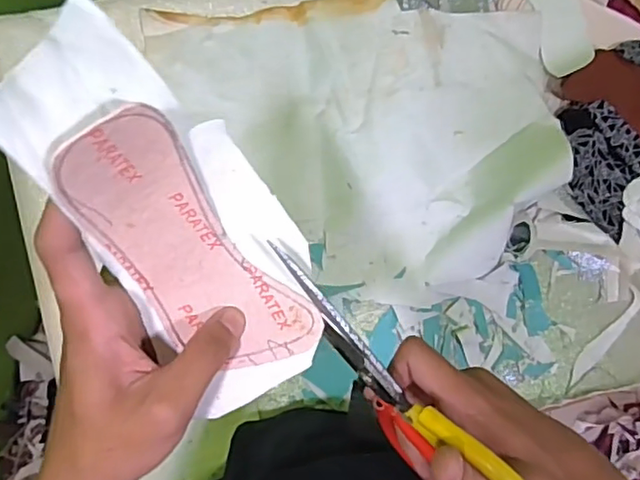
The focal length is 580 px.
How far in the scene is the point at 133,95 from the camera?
9.41 inches

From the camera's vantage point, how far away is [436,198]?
27.26 inches

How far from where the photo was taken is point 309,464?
16.92 inches

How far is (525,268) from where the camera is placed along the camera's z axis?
0.68 meters

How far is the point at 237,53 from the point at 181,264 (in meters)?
0.49

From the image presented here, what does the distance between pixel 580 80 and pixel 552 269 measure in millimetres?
235

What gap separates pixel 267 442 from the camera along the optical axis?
0.52 metres

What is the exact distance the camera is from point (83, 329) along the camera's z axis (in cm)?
25.5

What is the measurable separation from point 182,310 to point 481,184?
48.5cm

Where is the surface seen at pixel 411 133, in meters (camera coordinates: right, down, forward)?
(0.109, -0.124, 0.690)

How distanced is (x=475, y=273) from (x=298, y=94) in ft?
0.98

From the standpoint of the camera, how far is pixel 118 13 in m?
0.71

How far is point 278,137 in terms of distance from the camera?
70.2 cm

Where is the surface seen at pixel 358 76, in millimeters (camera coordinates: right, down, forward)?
(46, -192, 696)

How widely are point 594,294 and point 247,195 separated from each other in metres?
0.56

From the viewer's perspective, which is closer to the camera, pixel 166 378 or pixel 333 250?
pixel 166 378

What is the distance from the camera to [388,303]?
68.2 centimetres

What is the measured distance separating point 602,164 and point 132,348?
631mm

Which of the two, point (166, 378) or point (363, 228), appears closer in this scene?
point (166, 378)

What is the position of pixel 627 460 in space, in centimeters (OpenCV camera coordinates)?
(78.3, 56.2, 141.2)

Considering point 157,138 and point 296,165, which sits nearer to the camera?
point 157,138

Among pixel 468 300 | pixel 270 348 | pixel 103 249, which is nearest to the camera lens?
pixel 103 249

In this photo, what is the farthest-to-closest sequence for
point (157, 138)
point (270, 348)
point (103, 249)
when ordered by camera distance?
point (270, 348) > point (103, 249) > point (157, 138)
